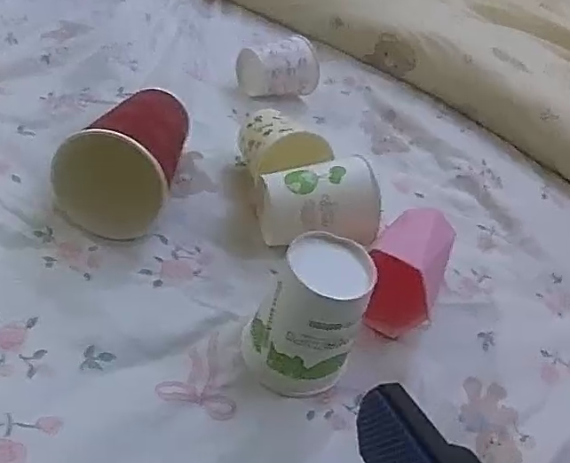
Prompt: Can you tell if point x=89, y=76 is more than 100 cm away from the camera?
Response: No

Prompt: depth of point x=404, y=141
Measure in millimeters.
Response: 580 mm or so.

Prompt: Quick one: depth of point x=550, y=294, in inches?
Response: 17.8 in or so.

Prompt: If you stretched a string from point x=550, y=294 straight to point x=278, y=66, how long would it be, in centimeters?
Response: About 35.1 cm, straight-line.

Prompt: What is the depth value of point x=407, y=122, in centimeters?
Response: Maybe 60.0 cm.

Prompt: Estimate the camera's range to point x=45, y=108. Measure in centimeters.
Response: I'd say 46.5 cm.

